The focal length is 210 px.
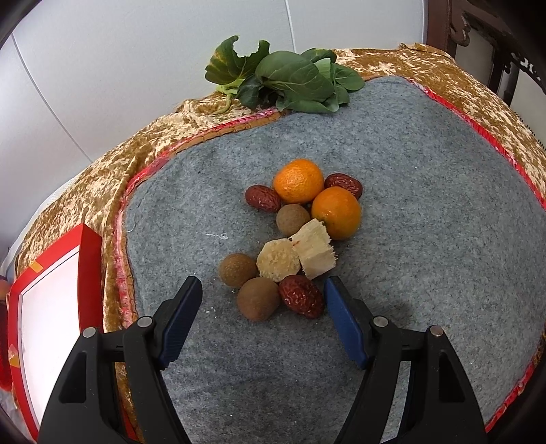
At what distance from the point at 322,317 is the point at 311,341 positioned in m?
0.01

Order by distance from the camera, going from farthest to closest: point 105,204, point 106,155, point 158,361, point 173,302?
point 106,155 → point 105,204 → point 173,302 → point 158,361

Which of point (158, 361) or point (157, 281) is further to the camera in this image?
point (157, 281)

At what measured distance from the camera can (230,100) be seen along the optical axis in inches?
9.66

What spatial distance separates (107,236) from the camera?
163 millimetres

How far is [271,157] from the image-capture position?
0.562 feet

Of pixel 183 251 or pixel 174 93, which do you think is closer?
pixel 183 251

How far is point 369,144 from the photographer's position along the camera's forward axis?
158 millimetres

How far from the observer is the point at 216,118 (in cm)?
23.5

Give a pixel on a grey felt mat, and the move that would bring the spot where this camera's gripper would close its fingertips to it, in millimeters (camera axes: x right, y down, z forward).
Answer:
(410,171), offset (125, -79, 11)

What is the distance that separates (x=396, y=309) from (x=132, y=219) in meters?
0.20

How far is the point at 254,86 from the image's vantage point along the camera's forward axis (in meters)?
0.17

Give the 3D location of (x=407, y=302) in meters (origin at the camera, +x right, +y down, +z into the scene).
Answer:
(0.083, 0.045, 0.092)

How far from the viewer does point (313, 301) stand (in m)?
0.10

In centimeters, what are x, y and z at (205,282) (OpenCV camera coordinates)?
(-3.8, 4.0, 13.4)

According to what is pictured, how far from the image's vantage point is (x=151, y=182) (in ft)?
0.56

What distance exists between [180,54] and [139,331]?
322 millimetres

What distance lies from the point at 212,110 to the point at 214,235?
200 mm
